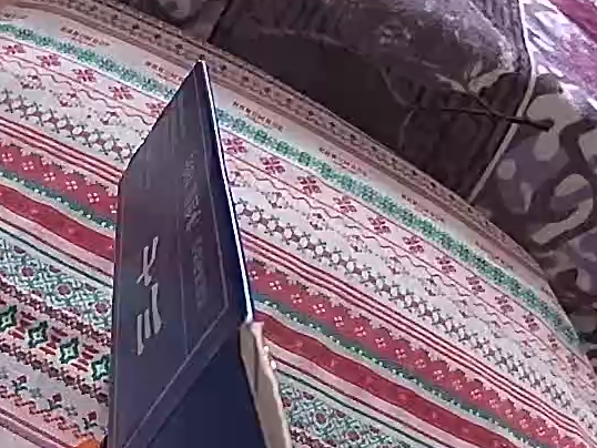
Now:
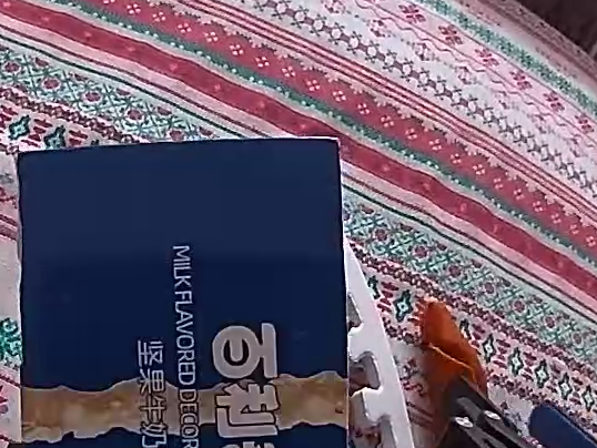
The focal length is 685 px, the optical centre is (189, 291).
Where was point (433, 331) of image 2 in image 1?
out of view
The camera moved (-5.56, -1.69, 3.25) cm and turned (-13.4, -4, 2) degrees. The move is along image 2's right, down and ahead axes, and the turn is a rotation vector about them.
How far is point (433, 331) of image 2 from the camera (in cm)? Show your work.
In image 1: out of view, so can't triangulate
Depth ≈ 29.7 cm
